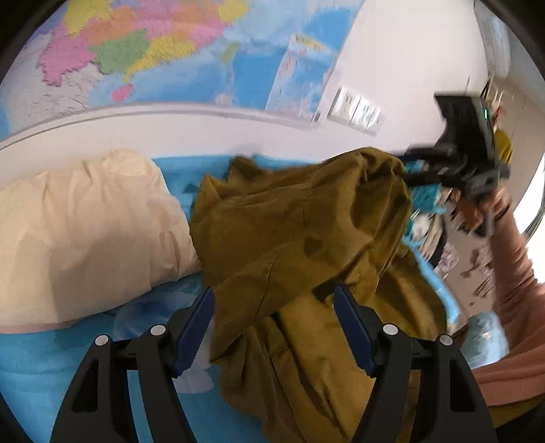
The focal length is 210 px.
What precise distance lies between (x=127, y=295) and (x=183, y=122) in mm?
313

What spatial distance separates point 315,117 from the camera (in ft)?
1.49

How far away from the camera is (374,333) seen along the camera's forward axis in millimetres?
68

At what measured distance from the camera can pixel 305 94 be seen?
39.3 centimetres

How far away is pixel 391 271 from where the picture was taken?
0.31 m

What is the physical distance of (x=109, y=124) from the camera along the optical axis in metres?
0.24

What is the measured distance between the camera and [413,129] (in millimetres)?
672

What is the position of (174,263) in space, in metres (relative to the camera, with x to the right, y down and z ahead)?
(-0.102, 0.033, 0.198)

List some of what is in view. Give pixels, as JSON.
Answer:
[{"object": "light blue bedsheet", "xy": [44, 354]}, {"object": "cream puffy pillow", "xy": [85, 235]}, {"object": "large coloured wall map", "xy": [143, 51]}, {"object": "crumpled olive-brown cotton garment", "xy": [293, 232]}]

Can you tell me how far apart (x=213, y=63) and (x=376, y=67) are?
1.460 feet

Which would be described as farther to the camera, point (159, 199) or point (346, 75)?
point (346, 75)

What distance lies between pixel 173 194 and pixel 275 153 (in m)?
0.26

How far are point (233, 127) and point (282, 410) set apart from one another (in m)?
0.46

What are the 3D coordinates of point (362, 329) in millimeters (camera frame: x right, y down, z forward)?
(36, 39, 71)

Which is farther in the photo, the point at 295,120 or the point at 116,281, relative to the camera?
the point at 295,120

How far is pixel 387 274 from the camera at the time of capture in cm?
30.1

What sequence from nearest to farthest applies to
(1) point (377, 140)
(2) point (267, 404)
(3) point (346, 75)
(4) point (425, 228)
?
(2) point (267, 404), (3) point (346, 75), (1) point (377, 140), (4) point (425, 228)

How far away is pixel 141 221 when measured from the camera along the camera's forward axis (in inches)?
7.13
